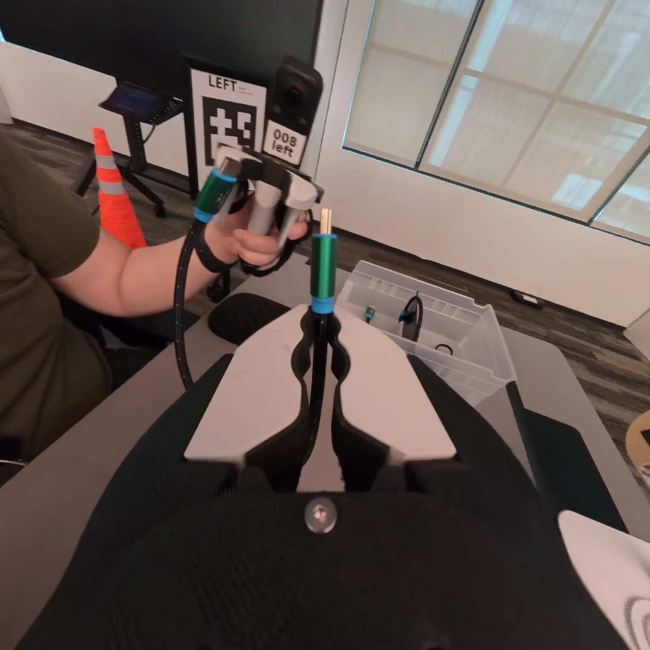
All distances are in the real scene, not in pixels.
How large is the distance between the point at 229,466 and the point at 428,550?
43mm

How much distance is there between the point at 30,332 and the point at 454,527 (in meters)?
0.45

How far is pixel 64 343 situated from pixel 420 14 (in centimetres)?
294.5

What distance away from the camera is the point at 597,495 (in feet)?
1.29

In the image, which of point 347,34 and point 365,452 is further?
point 347,34

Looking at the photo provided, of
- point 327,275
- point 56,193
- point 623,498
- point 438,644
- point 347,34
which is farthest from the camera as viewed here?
point 347,34

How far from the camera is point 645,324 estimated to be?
2.51 meters

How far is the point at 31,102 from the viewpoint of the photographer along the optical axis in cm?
296.6

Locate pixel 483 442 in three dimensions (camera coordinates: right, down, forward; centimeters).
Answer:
(3.9, 2.9, 6.7)

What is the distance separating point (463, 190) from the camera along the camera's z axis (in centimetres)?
240.7

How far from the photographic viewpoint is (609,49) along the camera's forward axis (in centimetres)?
181.8

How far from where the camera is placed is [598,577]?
0.31 m

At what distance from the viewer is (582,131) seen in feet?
6.77

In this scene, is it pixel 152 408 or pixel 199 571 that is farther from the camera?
pixel 152 408

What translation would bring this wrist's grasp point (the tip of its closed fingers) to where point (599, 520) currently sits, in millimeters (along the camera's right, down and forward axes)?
(368, 269, 220)

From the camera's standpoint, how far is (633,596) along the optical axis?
30.2cm

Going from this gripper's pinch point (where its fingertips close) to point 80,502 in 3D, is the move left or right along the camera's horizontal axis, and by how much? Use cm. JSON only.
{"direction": "left", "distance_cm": 23.4}

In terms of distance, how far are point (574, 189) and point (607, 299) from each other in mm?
1114

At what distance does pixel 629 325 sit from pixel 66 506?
13.050 ft

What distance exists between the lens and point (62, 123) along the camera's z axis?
9.886ft

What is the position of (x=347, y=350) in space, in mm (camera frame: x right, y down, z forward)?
(8, 9, 98)

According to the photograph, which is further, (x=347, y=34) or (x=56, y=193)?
(x=347, y=34)

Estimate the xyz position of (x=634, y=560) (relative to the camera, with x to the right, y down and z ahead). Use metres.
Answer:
(0.377, 0.287, 0.333)

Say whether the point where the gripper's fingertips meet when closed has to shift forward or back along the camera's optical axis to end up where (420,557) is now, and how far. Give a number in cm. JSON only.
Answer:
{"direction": "back", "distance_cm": 10.0}

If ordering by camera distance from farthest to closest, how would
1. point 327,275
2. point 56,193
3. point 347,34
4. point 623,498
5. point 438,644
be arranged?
point 347,34
point 623,498
point 56,193
point 327,275
point 438,644

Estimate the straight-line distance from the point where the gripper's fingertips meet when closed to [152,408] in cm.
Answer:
31.7

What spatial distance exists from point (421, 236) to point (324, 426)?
2.73 metres
